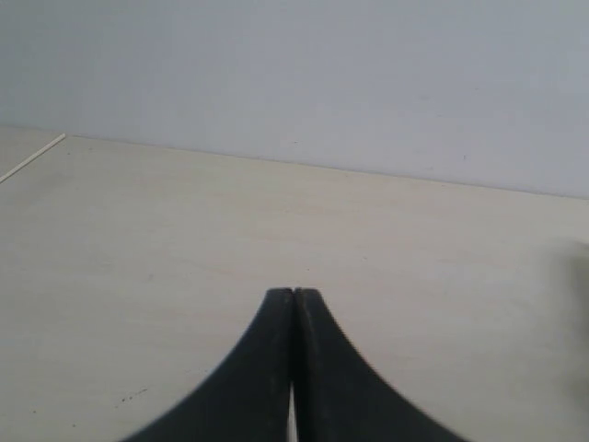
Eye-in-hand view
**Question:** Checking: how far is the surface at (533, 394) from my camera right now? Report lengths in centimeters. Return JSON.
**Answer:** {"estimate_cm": 36.4}

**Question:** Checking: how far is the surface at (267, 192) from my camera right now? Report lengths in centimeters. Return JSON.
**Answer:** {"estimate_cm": 62.4}

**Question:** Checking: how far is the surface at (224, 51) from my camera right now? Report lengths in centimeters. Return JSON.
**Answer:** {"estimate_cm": 63.1}

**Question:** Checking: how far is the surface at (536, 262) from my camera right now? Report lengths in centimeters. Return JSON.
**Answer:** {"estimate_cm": 53.3}

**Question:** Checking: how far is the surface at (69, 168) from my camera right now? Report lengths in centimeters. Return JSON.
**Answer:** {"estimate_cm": 63.5}

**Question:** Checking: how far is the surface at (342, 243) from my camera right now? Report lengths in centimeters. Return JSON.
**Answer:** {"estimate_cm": 52.9}

